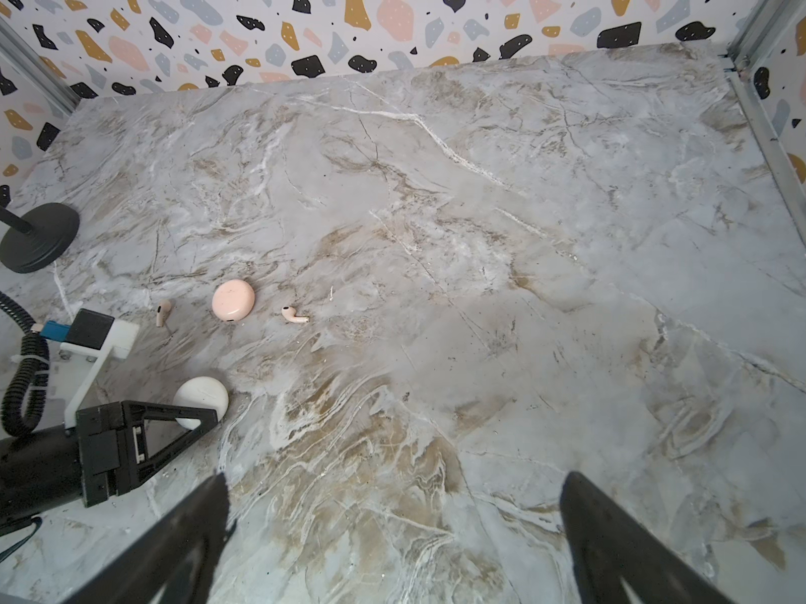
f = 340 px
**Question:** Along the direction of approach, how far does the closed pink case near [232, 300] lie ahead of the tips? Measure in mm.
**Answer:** The forward distance from the fingertips along the tool axis to the closed pink case is 294 mm.

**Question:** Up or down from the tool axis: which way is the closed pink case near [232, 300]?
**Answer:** In the end effector's frame, pointing straight at the closed pink case near [232, 300] requires the gripper to move down.

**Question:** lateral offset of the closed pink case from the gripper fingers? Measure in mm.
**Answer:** Compared with the fingertips, the closed pink case sits off to the side by 186 mm to the left.

